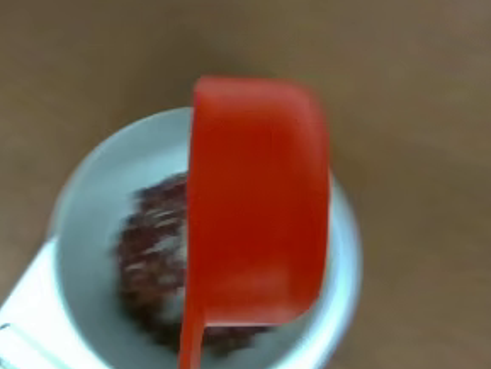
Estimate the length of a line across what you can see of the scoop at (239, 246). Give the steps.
Actual span ≈ 2.6 cm
Endpoints: (187, 243), (324, 251)
Span in pixels = sqrt((324 - 187)^2 + (251 - 243)^2) = 137 px
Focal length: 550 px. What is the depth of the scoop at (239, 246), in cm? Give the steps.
Depth = focal length * actual span / span in pixels = 550 * 2.6 / 137 = 10.4 cm
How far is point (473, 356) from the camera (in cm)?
28.0
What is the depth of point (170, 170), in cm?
27.0
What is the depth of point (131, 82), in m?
0.34
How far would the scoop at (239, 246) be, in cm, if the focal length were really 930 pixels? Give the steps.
Depth = focal length * actual span / span in pixels = 930 * 2.6 / 137 = 17.6 cm
